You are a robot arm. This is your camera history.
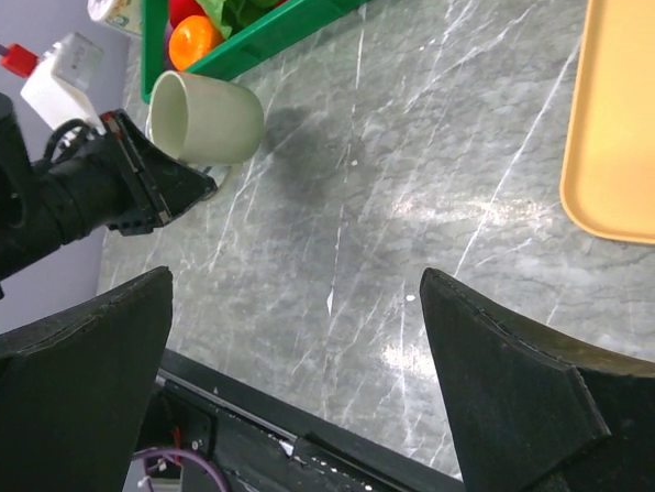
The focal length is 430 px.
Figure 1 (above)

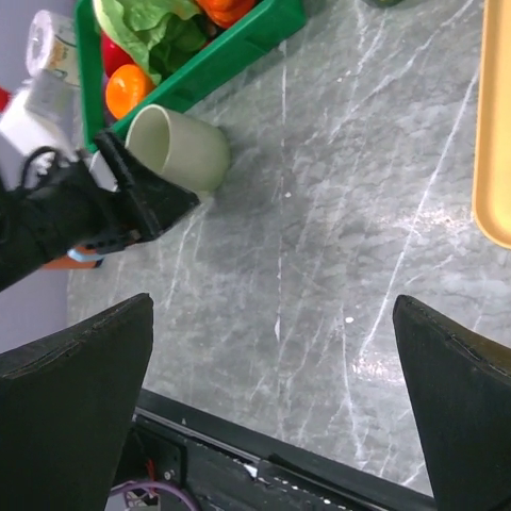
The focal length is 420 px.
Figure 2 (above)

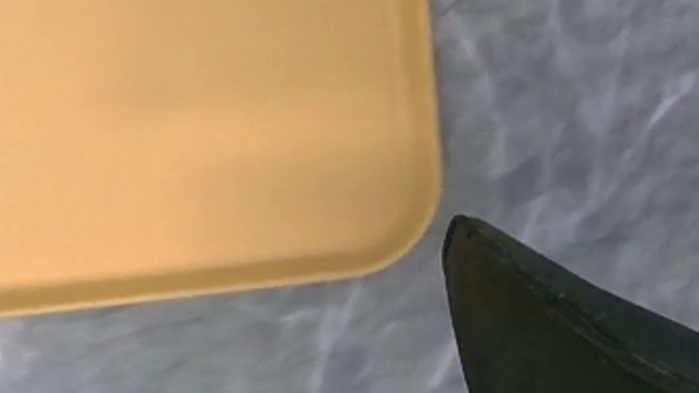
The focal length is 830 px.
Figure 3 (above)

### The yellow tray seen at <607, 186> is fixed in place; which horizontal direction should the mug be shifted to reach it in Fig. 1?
Right.

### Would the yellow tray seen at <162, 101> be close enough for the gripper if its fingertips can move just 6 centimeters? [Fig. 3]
No.

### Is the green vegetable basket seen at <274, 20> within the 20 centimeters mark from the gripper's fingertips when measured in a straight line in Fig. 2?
No.

